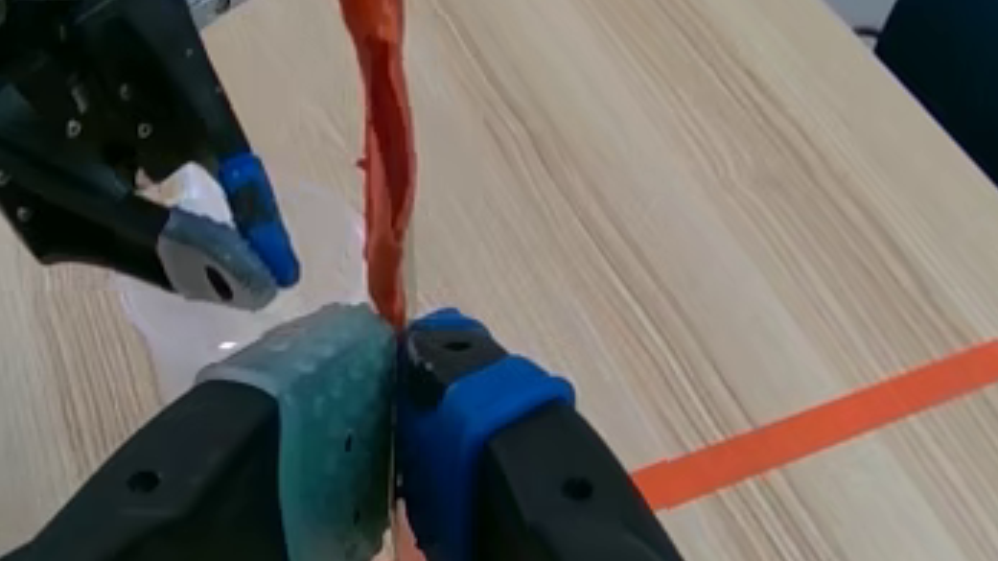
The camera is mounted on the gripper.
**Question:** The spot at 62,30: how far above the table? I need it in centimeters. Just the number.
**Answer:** 23.1

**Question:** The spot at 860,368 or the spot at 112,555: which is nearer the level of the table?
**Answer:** spot at 860,368

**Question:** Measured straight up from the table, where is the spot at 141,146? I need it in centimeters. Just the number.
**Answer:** 19.3

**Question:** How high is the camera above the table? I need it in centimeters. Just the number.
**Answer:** 42.1

